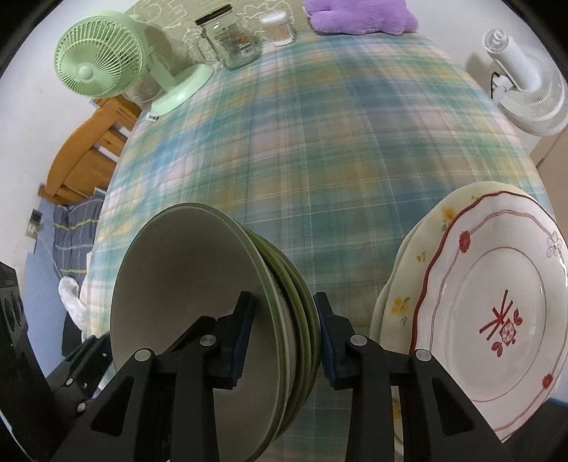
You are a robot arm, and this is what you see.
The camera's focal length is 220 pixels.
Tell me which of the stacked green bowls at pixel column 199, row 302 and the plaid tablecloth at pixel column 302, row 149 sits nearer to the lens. the stacked green bowls
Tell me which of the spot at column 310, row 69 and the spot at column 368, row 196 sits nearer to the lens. the spot at column 368, row 196
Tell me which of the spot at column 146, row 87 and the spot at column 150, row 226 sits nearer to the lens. the spot at column 150, row 226
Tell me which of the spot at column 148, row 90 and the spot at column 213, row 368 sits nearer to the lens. the spot at column 213, row 368
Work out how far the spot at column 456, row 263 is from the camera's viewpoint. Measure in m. about 0.10 meters
